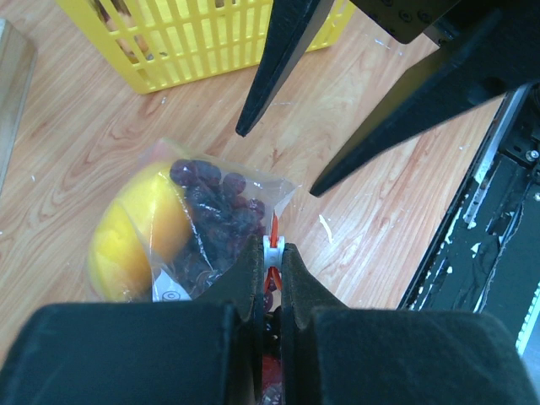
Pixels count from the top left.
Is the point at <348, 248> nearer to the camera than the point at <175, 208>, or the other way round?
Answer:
point at <175, 208>
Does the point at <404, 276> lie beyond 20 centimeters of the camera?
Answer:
yes
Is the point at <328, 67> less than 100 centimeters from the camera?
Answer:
yes
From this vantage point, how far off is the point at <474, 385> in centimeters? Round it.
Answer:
3
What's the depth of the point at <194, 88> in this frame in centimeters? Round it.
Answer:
39
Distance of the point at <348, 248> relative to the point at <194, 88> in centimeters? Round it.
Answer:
26
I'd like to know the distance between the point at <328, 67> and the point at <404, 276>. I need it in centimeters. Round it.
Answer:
27
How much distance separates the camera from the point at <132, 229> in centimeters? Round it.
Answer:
19
